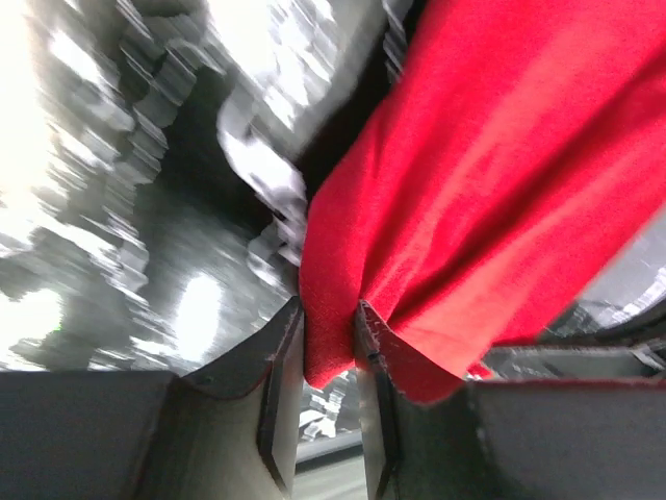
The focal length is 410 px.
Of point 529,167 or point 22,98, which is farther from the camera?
point 529,167

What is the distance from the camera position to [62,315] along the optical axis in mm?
131

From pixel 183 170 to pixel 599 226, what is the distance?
0.687ft

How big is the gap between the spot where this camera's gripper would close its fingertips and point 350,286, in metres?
0.018

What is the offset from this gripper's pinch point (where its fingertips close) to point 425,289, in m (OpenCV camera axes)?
(0.043, -0.003, 0.033)

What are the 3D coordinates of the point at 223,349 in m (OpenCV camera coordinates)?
(-0.047, 0.040, 0.171)

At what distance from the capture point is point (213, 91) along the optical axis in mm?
108

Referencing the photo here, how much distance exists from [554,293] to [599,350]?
1.60 inches

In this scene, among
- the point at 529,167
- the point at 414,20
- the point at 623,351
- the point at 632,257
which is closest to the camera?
the point at 414,20

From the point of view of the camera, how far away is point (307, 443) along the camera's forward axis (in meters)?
0.253

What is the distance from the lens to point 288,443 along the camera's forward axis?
10.1 centimetres

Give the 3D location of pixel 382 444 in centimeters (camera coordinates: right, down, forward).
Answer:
(0.8, 3.1, 6.5)

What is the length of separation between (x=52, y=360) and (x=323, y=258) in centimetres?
10.1

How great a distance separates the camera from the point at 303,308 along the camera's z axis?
0.445 ft

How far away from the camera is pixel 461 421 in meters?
0.037

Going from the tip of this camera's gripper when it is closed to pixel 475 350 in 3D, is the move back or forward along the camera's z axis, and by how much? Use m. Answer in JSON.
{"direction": "forward", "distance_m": 0.079}

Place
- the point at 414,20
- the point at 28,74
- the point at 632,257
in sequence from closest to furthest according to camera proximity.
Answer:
the point at 28,74 < the point at 414,20 < the point at 632,257

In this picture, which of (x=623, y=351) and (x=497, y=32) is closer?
(x=497, y=32)

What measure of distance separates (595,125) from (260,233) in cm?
14.7

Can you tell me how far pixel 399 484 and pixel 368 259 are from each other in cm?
8.9

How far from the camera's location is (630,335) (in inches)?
9.43

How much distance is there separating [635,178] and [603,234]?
3.4 cm

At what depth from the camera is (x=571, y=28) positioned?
0.138 meters

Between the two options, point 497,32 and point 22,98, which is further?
point 497,32

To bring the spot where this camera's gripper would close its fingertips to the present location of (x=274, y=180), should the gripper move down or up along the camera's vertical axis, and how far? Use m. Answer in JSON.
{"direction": "up", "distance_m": 0.043}

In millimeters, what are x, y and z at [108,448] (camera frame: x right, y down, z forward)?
(-17, 15, 31)

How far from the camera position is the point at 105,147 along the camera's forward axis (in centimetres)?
10.6
